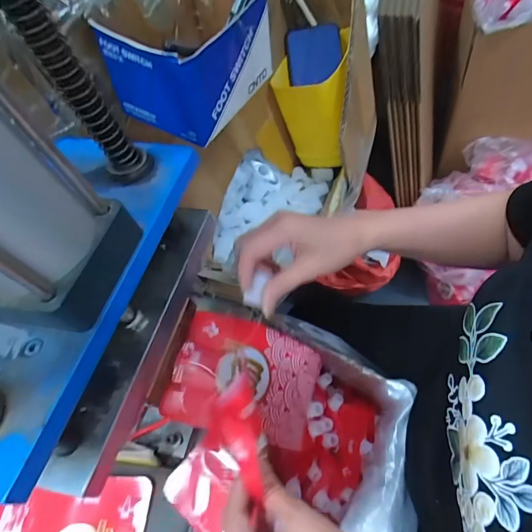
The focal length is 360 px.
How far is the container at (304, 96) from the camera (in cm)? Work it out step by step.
Endpoints: (319, 24), (310, 168)
Real span: about 20.9 cm
Span in the image = sqrt((319 - 310)^2 + (168 - 24)^2) = 144 px
Distance from the camera = focal length * real span / span in the image = 360 * 20.9 / 144 = 52.2 cm
